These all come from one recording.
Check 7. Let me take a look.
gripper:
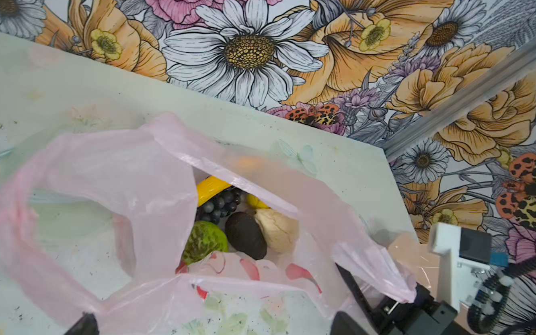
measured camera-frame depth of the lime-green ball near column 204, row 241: 39.5 cm
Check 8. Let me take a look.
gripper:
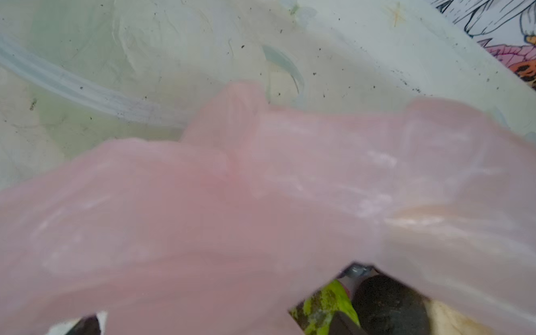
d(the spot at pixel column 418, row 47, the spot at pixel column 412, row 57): 1.8 cm
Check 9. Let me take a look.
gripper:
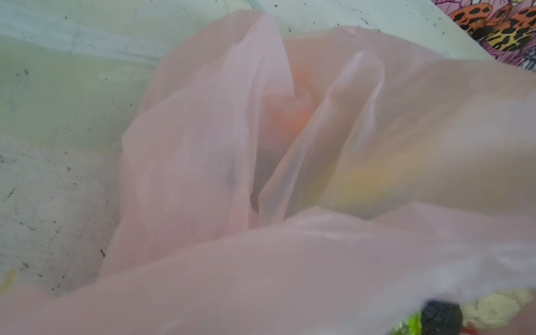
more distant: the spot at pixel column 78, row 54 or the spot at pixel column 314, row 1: the spot at pixel column 314, row 1
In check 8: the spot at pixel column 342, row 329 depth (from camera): 8.8 cm
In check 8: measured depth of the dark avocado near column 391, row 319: 22.2 cm
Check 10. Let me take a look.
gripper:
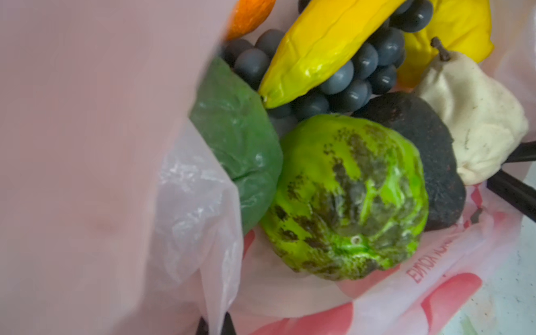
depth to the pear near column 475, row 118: 18.7 cm
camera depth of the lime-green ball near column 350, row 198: 10.8 cm
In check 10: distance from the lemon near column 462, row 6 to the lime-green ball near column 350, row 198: 15.5 cm
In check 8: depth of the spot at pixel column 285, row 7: 28.2 cm
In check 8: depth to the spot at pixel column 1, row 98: 15.7 cm
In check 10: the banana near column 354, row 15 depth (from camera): 13.0 cm
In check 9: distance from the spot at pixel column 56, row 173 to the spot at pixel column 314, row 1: 25.4 cm
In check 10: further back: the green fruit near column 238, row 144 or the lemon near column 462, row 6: the lemon
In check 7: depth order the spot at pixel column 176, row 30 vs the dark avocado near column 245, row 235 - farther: the spot at pixel column 176, row 30
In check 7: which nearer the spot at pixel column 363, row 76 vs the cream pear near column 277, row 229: the cream pear near column 277, row 229
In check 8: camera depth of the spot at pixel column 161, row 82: 21.1 cm
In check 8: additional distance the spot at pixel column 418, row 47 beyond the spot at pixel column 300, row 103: 9.5 cm
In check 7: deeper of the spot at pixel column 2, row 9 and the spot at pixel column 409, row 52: the spot at pixel column 409, row 52
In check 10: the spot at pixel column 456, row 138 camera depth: 18.7 cm
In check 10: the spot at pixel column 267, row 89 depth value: 12.9 cm
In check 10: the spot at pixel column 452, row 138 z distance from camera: 18.5 cm
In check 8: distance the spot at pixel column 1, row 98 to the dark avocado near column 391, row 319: 32.0 cm
